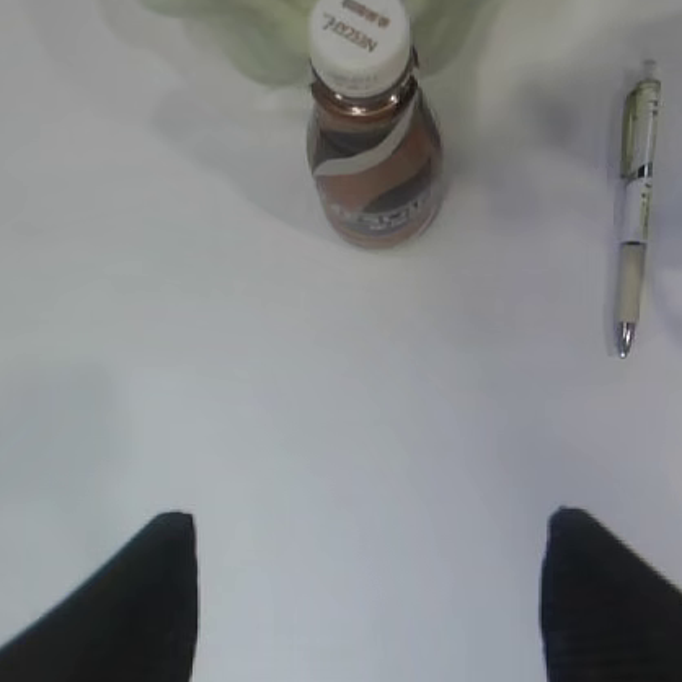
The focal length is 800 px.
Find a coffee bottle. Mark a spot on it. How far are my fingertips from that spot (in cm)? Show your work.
Where the fingertips would meet: at (368, 568), depth ≈ 12.0 cm
Coffee bottle: at (376, 132), depth ≈ 28.3 cm
Ahead = object depth - fingertip depth = 28.3 - 12.0 = 16.3 cm
Right of the fingertips ≈ 0.6 cm
Down from the fingertips ≈ -11.1 cm
Total distance = sqrt(ahead^2 + right^2 + down^2) = sqrt(16.3^2 + 0.6^2 + (-11.1)^2) = 19.7 cm
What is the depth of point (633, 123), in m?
0.40
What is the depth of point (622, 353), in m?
0.39
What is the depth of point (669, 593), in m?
0.09
